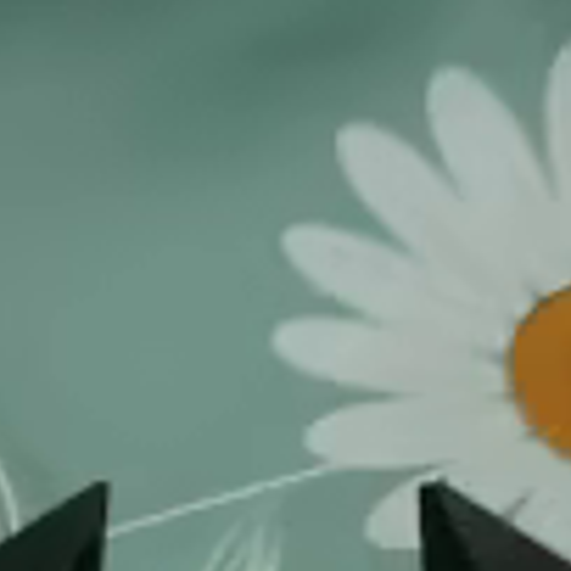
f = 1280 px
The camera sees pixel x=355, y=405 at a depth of 23 cm.
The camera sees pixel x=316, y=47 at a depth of 21 cm.
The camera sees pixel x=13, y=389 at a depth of 26 cm.
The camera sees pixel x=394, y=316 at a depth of 22 cm.
